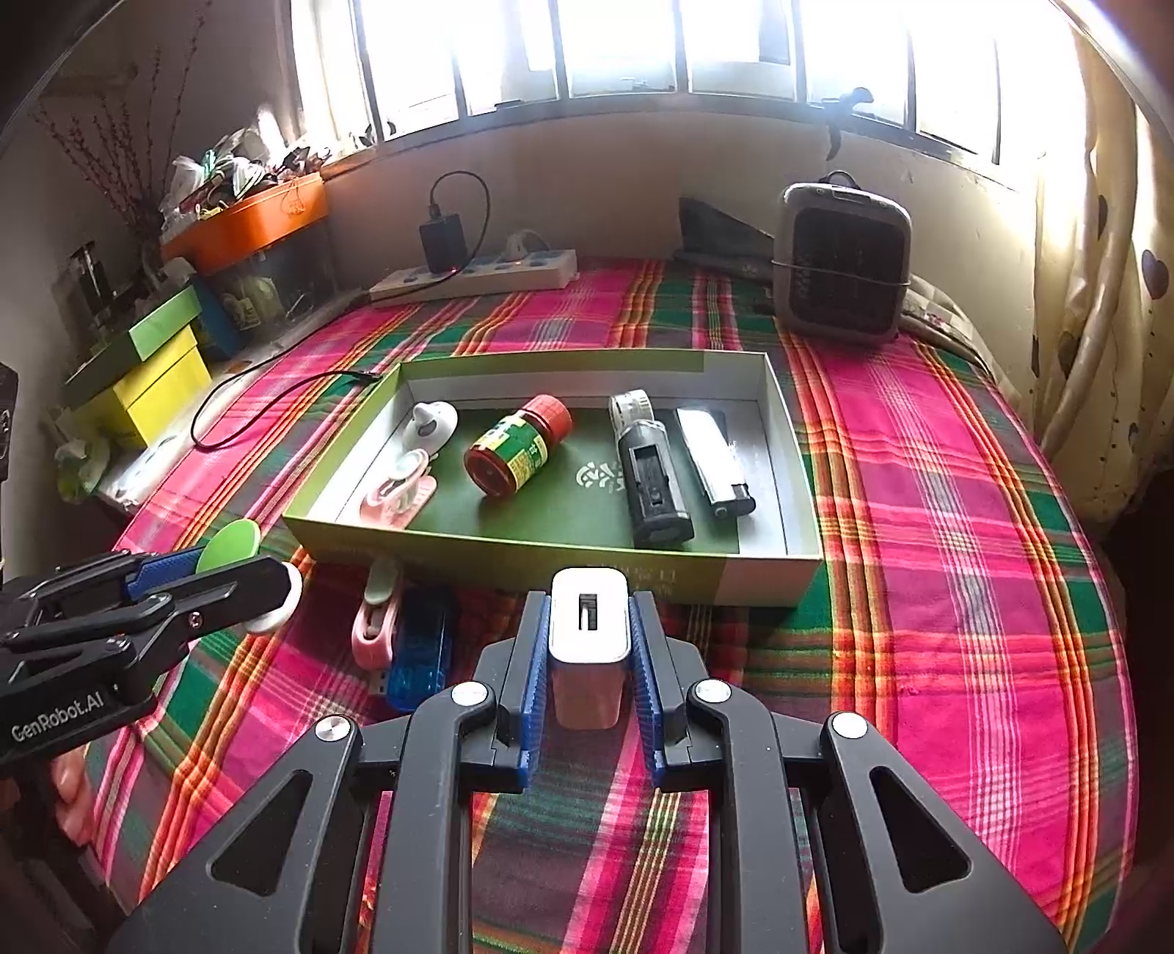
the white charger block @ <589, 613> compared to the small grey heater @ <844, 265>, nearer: white charger block
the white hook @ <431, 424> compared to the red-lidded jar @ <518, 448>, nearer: red-lidded jar
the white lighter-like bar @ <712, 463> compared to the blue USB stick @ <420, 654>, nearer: blue USB stick
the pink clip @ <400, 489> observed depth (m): 0.211
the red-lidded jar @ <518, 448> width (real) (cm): 3.1
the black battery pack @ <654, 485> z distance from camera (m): 0.196
